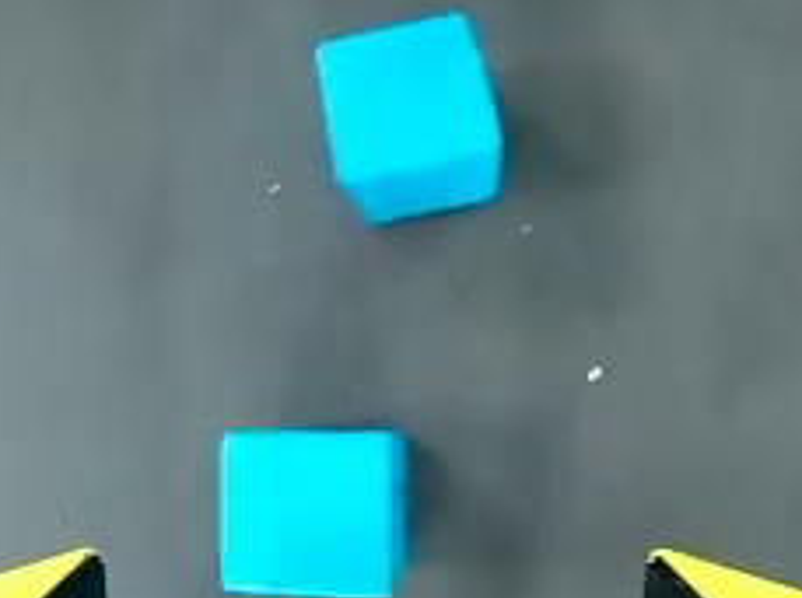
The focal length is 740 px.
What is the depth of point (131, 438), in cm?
16.0
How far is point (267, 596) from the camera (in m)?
0.151
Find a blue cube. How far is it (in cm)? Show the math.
Position in the image: (313, 512)
Endpoints: (218, 514), (408, 514)
Apparent size = 408 - 218 = 190 px
Actual size ≈ 3.3 cm
Depth = focal length × actual size / apparent size = 740 × 3.3 / 190 = 12.9 cm
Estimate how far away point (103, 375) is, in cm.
16.3
